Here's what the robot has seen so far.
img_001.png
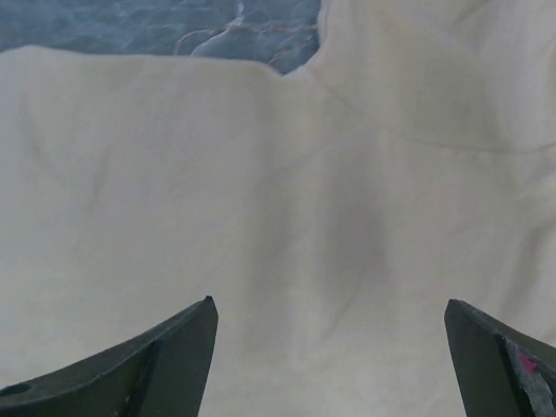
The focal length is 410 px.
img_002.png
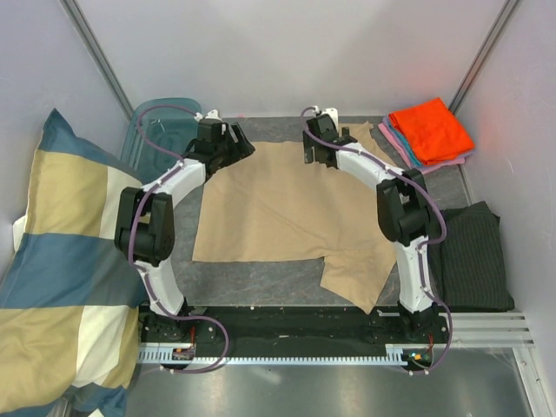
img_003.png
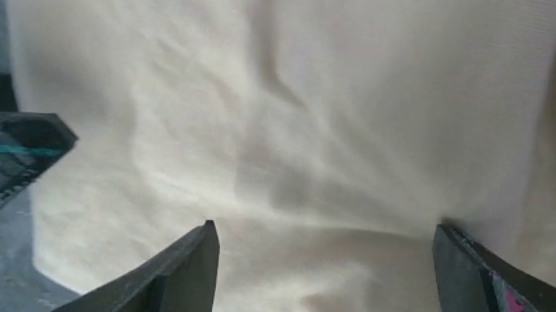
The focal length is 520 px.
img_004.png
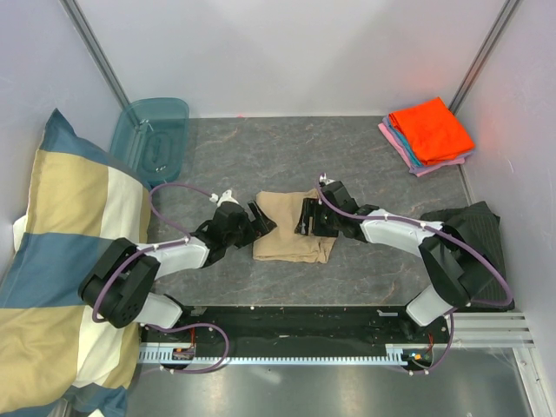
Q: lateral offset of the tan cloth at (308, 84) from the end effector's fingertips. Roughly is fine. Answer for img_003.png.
Left by 5 mm
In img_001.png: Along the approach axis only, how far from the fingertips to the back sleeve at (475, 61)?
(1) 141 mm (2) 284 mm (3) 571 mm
(1) 141 mm
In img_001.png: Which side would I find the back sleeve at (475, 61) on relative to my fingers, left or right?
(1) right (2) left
(1) right
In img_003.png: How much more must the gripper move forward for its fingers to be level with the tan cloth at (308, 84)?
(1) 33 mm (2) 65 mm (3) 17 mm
(1) 33 mm
